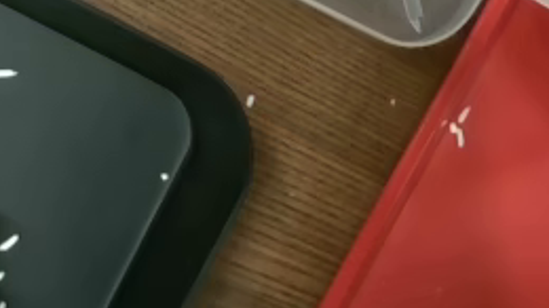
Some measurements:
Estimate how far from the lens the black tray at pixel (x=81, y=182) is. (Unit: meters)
Its depth is about 0.198 meters.
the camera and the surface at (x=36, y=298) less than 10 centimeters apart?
Nope
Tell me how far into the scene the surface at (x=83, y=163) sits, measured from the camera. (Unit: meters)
The camera is 0.197 meters from the surface at (x=83, y=163).
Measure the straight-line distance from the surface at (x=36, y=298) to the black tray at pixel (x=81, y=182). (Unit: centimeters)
About 3.8 centimeters, straight-line.
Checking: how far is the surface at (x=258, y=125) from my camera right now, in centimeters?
It's roughly 21.0 centimeters from the lens.
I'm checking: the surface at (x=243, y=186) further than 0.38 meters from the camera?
Nope
